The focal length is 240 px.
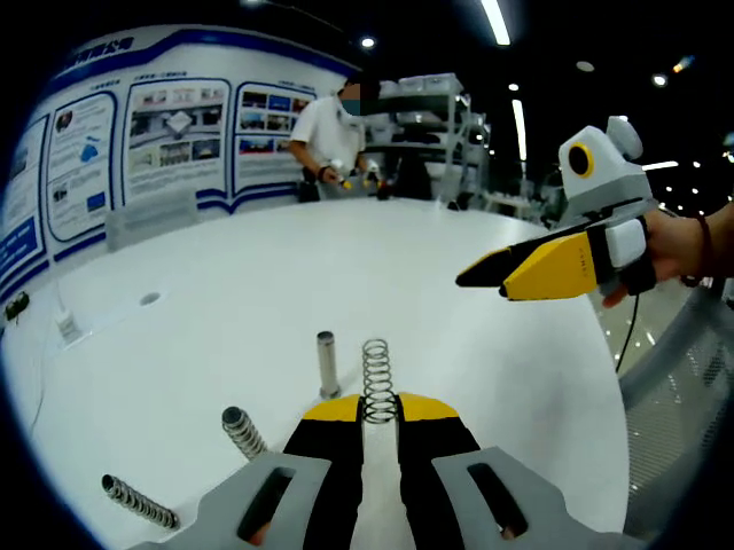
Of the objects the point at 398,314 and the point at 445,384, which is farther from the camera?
the point at 398,314

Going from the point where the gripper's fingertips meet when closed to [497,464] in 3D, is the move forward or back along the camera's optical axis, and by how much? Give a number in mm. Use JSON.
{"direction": "back", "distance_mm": 68}

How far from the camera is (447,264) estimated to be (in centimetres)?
45.7

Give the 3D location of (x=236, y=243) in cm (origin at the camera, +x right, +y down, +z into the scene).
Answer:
(-33.5, -9.3, 52.9)

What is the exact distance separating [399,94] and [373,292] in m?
2.408

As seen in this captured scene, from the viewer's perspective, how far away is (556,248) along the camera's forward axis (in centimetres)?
7.8

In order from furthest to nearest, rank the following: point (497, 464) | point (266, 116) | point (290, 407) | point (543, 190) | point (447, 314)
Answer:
point (543, 190) → point (266, 116) → point (447, 314) → point (290, 407) → point (497, 464)

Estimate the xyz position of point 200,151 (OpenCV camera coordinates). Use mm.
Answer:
(-1411, -1058, 1409)

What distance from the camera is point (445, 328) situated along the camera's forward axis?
265 mm

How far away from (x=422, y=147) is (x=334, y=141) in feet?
3.662

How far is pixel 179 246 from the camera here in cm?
50.7

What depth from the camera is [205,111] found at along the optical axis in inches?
50.17

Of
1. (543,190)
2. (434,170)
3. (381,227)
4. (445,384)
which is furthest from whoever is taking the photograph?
(543,190)

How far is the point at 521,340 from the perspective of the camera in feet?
0.788

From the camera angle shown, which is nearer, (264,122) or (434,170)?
(264,122)

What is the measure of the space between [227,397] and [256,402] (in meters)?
0.027

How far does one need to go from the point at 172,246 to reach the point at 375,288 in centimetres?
59.8

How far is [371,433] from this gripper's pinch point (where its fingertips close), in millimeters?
55

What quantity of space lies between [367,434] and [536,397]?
152mm

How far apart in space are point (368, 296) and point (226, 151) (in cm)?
213.0

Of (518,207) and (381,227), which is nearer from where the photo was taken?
(381,227)

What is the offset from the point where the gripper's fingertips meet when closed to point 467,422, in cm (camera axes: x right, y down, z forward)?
(6.8, 4.8, 3.5)

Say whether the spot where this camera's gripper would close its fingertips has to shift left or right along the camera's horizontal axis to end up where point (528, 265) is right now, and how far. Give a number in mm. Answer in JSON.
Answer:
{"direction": "right", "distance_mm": 60}

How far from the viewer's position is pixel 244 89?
1.448 meters

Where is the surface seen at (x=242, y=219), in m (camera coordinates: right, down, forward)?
(-0.490, -0.232, 0.804)

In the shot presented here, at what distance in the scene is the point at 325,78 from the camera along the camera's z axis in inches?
81.27

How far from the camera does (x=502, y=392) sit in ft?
0.572
